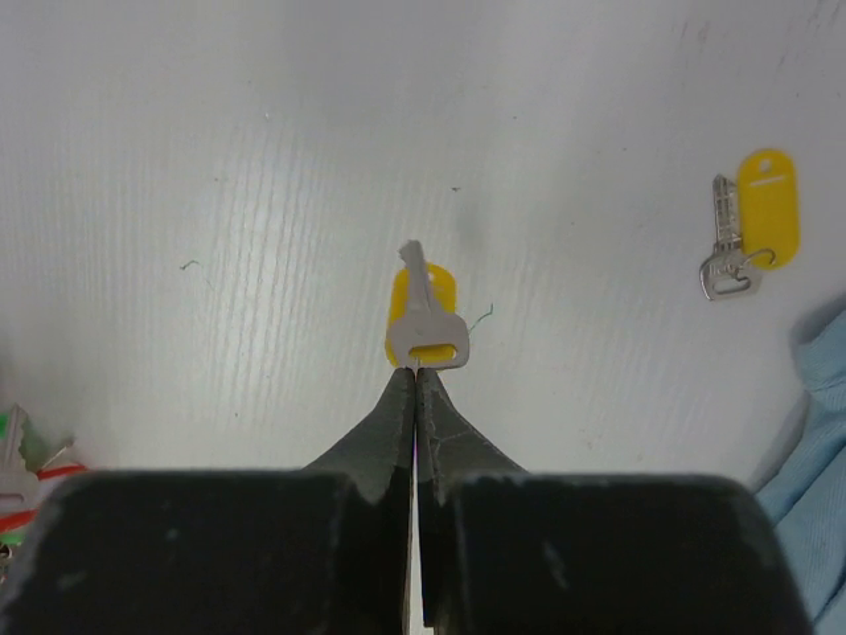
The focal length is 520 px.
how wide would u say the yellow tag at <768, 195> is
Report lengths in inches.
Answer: 0.9 in
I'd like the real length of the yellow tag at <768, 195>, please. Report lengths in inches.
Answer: 1.9 in
